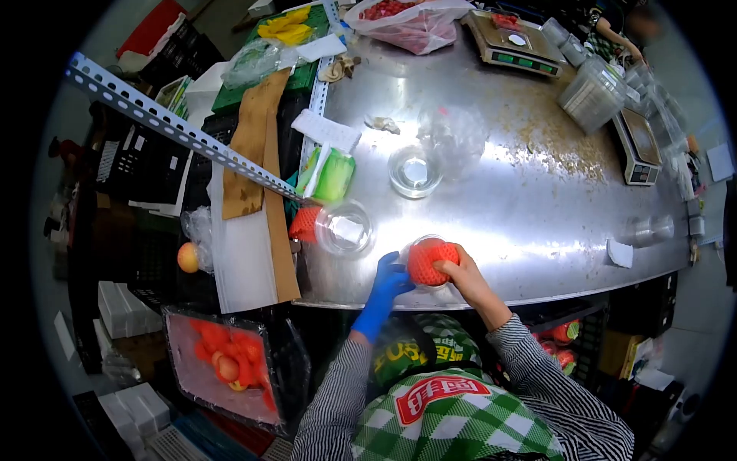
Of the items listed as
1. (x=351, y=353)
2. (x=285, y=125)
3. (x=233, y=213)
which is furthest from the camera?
(x=285, y=125)

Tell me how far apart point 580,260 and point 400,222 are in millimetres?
559

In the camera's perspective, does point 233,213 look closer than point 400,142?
Yes

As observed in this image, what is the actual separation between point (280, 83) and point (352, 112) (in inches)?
9.06

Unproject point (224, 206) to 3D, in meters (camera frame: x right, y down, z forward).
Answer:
(-0.396, -0.066, 0.483)

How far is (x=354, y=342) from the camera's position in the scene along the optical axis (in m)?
0.363

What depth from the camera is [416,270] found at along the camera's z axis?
0.394 meters

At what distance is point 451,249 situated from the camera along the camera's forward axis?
1.307 ft

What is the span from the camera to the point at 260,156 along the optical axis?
0.475 metres

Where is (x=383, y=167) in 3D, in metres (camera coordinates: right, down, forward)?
(-0.004, -0.165, 0.572)

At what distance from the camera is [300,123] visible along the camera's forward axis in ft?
1.721

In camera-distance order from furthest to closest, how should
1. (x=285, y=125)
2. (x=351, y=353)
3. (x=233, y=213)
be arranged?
(x=285, y=125) → (x=233, y=213) → (x=351, y=353)

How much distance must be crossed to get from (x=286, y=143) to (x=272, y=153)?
65mm

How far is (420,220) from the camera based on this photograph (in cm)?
55.4

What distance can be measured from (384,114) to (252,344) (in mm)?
789

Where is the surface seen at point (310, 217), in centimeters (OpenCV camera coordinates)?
(-16.6, -3.6, 50.6)

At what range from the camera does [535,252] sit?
530 millimetres

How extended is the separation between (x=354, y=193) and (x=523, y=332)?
0.476 metres

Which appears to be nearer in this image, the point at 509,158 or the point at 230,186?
the point at 230,186

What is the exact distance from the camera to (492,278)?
52.6 centimetres

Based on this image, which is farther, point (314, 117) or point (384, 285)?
point (314, 117)

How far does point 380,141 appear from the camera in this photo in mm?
582

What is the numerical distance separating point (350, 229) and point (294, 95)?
0.410 metres
